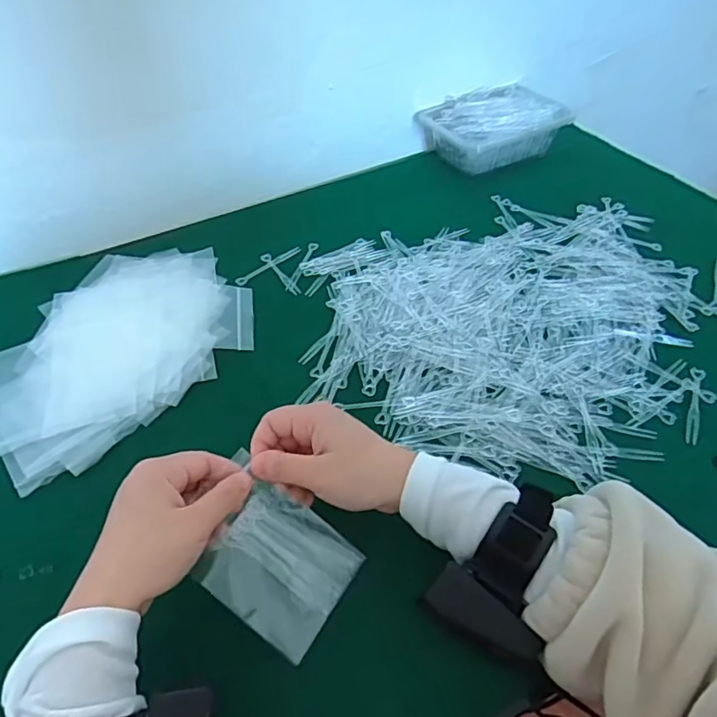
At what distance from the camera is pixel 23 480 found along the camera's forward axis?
45.3cm

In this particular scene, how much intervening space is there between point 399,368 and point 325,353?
2.83 inches

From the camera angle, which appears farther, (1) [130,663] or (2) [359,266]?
(2) [359,266]

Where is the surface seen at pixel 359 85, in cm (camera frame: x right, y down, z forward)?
(0.2, -33.7, 69.9)

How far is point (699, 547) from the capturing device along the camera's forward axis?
331 mm

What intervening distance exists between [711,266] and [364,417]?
15.89 inches

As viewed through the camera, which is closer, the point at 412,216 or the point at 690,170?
the point at 412,216

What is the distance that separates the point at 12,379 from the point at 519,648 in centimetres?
47.9

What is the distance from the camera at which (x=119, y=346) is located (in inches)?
21.04

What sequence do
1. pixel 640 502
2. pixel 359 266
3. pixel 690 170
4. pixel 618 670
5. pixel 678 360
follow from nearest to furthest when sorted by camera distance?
pixel 618 670 < pixel 640 502 < pixel 678 360 < pixel 359 266 < pixel 690 170

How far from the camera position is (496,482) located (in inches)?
14.46

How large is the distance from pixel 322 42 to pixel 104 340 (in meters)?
0.42

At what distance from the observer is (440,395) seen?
19.28 inches

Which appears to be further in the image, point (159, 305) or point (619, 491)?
point (159, 305)

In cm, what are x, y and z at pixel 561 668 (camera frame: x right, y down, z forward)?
(11.6, 17.7, 32.4)

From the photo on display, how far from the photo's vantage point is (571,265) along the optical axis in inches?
23.70

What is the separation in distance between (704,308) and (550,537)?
34.7 cm

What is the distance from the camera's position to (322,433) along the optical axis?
0.38 metres

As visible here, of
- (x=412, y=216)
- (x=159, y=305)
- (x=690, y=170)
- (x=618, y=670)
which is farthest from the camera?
(x=690, y=170)

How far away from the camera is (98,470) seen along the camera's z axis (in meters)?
0.46

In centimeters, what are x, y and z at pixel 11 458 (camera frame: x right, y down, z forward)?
(-28.6, 8.3, 46.9)

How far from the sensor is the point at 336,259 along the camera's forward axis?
24.95 inches

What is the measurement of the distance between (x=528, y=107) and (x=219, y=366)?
0.52 meters
